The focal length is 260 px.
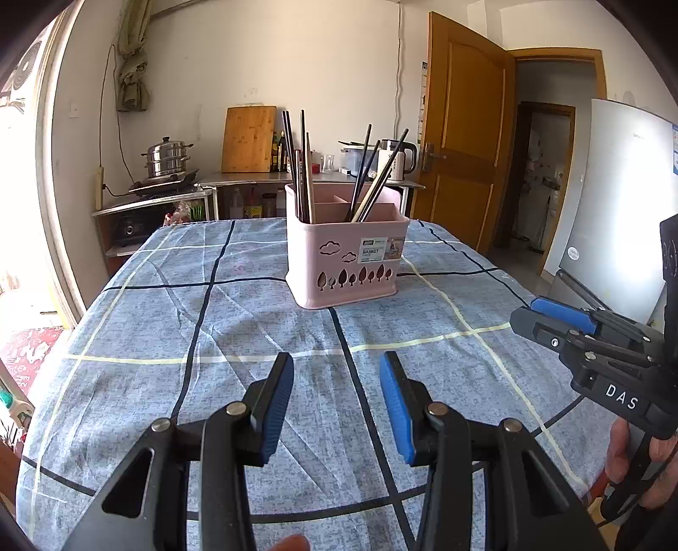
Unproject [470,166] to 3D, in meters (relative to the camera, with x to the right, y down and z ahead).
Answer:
(0.887, -0.812, 1.391)

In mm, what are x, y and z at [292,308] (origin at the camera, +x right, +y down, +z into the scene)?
(-51, 21, 315)

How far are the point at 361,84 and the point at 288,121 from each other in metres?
1.57

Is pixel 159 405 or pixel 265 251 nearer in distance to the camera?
pixel 159 405

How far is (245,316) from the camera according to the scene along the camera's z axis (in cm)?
29.0

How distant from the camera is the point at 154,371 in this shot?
20.7 cm

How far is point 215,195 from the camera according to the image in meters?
1.09

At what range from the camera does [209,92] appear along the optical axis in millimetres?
1112

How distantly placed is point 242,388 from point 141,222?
1.41 metres

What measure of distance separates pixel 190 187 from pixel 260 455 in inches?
54.01

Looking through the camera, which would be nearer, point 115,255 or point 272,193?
point 115,255

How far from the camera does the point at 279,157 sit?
1.42m

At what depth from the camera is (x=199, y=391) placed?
199 millimetres

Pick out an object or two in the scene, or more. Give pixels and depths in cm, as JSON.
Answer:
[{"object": "pink utensil basket", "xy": [345, 263], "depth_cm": 31.3}, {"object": "wooden cutting board", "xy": [248, 144], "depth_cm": 132.2}, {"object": "steamer pot", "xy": [165, 159], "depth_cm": 101.2}, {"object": "blue checked cloth", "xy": [237, 331], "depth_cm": 27.0}]

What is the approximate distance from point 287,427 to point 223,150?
161.1cm

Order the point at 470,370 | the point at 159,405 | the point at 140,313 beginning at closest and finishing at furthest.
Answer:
the point at 159,405 → the point at 470,370 → the point at 140,313

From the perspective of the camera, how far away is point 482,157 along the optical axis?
1.37 meters

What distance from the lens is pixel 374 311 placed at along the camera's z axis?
0.32 m
